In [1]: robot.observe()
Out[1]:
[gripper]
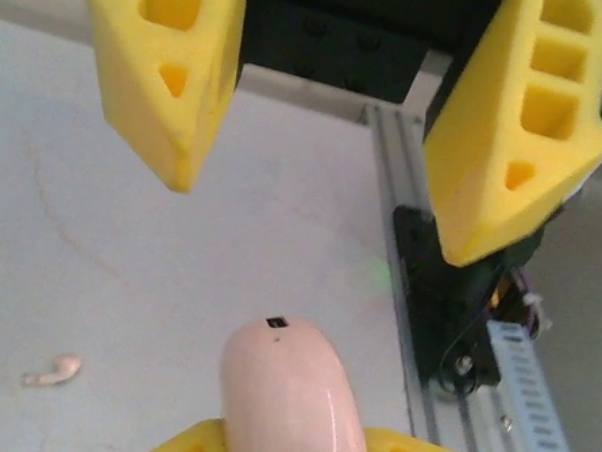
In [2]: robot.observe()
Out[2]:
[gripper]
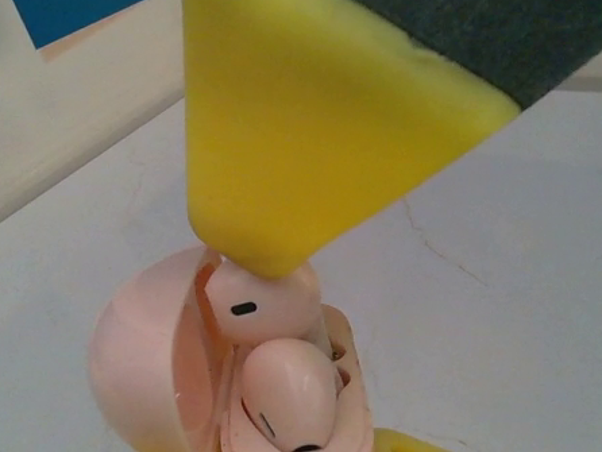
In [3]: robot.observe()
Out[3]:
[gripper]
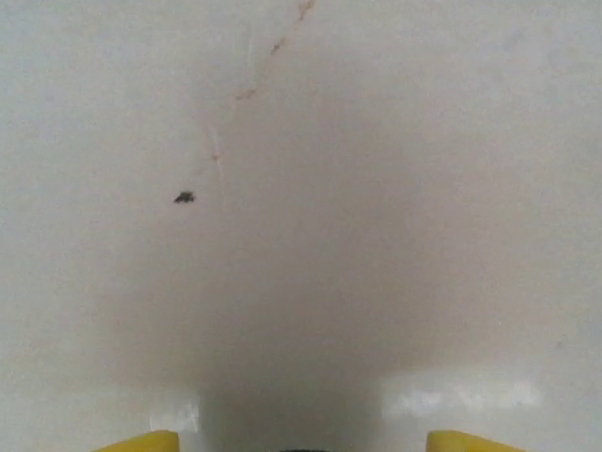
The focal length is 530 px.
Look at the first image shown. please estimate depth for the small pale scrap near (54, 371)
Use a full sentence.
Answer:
The z-distance from the camera to the small pale scrap near (54, 371) is 31.4 cm.
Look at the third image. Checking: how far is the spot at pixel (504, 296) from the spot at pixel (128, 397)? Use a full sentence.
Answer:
In the real scene, the spot at pixel (504, 296) and the spot at pixel (128, 397) are separated by 7.9 cm, point to point.
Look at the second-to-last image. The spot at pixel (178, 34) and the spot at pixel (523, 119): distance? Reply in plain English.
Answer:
Straight-line distance, the spot at pixel (178, 34) to the spot at pixel (523, 119): 50.4 cm.
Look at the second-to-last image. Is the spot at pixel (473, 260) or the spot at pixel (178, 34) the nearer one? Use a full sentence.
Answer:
Between the spot at pixel (178, 34) and the spot at pixel (473, 260), the nearer to the camera turns out to be the spot at pixel (473, 260).
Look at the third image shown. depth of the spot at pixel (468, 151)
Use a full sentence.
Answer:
From the lens, the spot at pixel (468, 151) is about 10.0 cm away.
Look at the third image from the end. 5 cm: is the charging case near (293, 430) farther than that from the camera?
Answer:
Yep
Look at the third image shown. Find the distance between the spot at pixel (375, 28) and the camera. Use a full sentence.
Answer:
The scene depth at the spot at pixel (375, 28) is 9.4 cm.
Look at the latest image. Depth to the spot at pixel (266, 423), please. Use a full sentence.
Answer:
The spot at pixel (266, 423) lies at roughly 11.0 cm from the camera.
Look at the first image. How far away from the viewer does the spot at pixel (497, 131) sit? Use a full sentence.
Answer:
The camera sees the spot at pixel (497, 131) at a depth of 9.8 cm.
